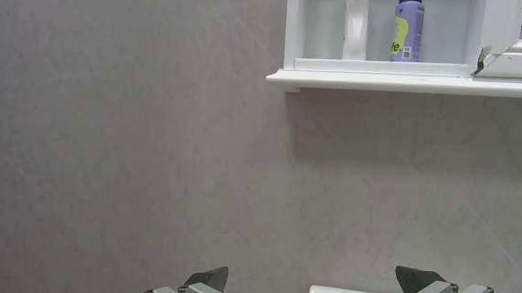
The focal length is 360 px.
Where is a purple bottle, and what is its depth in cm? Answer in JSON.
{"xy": [405, 49], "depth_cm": 54.2}
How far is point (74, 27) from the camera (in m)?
0.70
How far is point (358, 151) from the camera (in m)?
0.64
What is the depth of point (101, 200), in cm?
74.9
